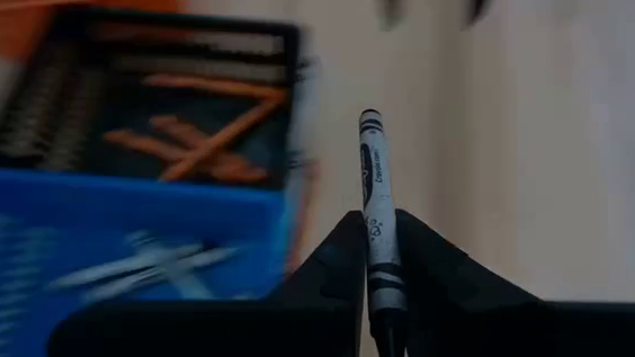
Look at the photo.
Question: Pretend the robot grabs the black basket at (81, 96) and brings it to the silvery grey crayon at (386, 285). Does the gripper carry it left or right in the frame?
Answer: right

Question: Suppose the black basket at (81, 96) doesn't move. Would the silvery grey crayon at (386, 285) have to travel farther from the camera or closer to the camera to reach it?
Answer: farther

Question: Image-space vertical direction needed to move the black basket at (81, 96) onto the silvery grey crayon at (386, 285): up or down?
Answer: down

